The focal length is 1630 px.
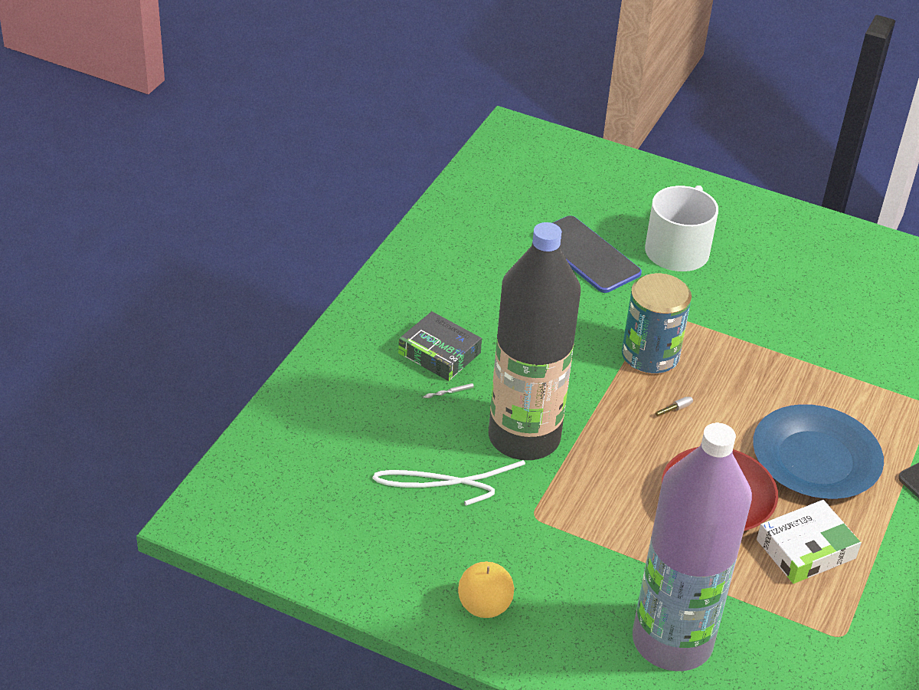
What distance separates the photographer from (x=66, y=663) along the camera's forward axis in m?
2.42

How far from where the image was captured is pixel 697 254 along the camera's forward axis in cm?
218.8

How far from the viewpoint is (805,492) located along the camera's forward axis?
74.38 inches

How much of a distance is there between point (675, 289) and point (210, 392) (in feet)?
3.66

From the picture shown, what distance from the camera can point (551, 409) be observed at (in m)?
1.88

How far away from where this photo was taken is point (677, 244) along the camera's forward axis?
2172mm

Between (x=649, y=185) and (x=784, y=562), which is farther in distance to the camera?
(x=649, y=185)

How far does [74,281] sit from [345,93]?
0.82 meters

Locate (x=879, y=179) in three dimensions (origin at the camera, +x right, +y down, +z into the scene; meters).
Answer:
(0.886, -0.348, 3.432)

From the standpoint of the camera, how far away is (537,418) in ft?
6.17

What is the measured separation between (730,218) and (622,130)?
112.6 centimetres

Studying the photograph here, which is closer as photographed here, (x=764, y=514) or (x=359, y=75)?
(x=764, y=514)

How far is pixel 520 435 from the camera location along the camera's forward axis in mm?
1900

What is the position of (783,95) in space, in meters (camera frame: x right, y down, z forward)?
(0.728, -0.560, 3.651)

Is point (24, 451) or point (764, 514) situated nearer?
point (764, 514)

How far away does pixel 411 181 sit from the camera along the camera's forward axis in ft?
10.96

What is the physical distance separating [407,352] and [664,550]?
0.54 metres

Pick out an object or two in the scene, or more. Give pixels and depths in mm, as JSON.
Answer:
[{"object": "box", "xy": [439, 346], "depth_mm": 2026}, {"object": "phone", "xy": [594, 257], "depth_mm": 2202}]
